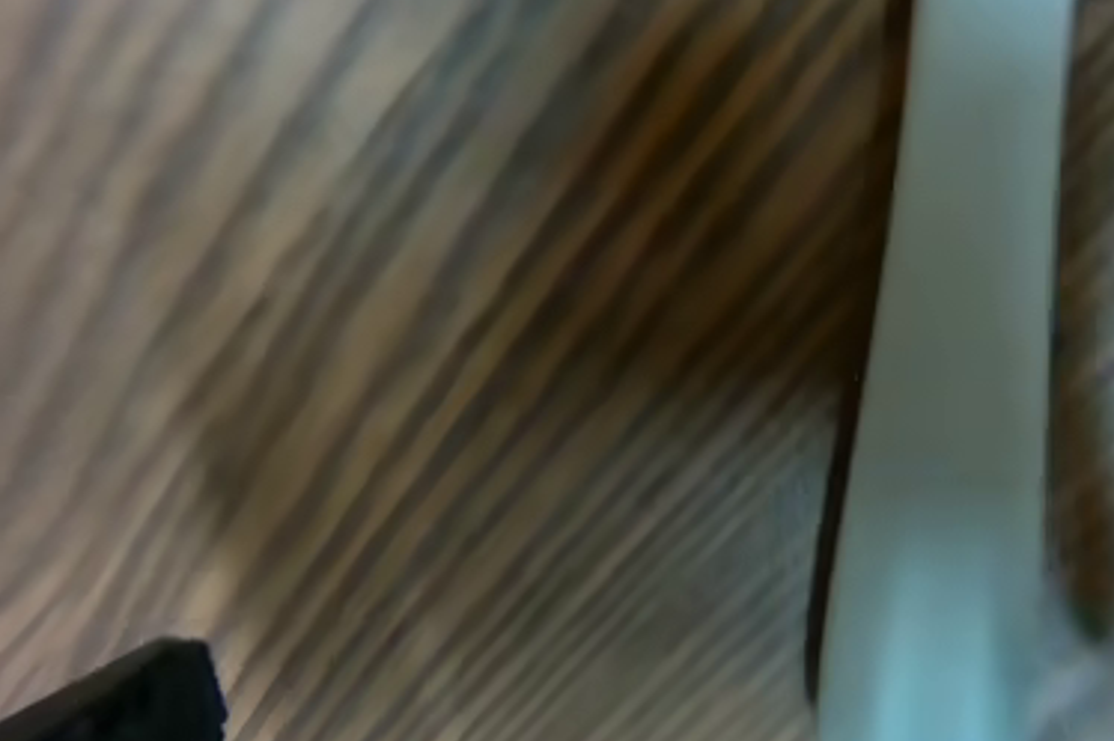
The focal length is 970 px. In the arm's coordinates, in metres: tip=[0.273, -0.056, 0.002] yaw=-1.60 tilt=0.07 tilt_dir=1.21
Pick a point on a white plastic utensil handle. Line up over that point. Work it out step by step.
White plastic utensil handle: at (942, 525)
Spot straight below the gripper: (664, 613)
Error right in the image ≈ 0.029 m
Error up in the image ≈ 0.014 m
Image right, in the arm's axes = (cos(yaw), sin(yaw)) = (cos(-1.60), sin(-1.60)) = (-0.029, -1.000)
Image up, in the arm's axes = (-sin(yaw), cos(yaw)) = (1.000, -0.029)
Move = error right · image right + error up · image up = 0.029 · (-0.029, -1.000) + 0.014 · (1.000, -0.029) = (0.013, -0.029) m
New position = tip + move = (0.273, -0.056) + (0.013, -0.029) = (0.286, -0.085) m
Distance to move = √(0.013² + (-0.029)²) = 0.032 m
Lined up before the move (within 0.02 m)? 0.032 ≥ 0.02, so no
